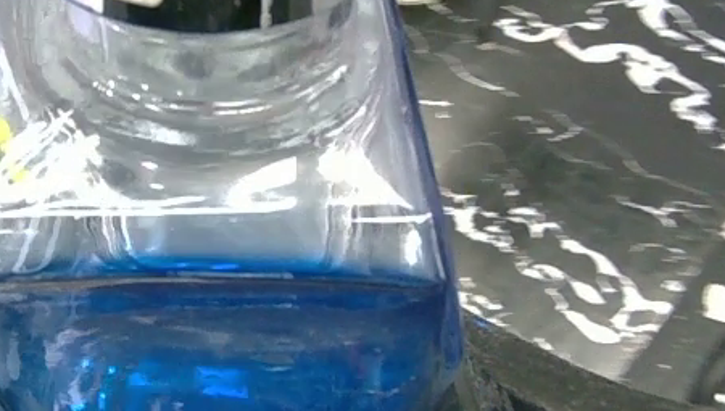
Tell me if the point at (34, 45) is nearer to the camera than 0.1 metres.
Answer:
yes
Need depth of the blue bottle at (203, 398) from the camera. Report lengths in meters. Tell me briefly.
Answer:
Maybe 0.076 metres.
camera to the point at (103, 318) distance pls
Report lengths in meters. Tell me briefly.
Answer:
About 0.065 metres.
the depth at the point at (178, 390) in meters? Answer in a sentence.
Answer:
I'd estimate 0.075 metres.
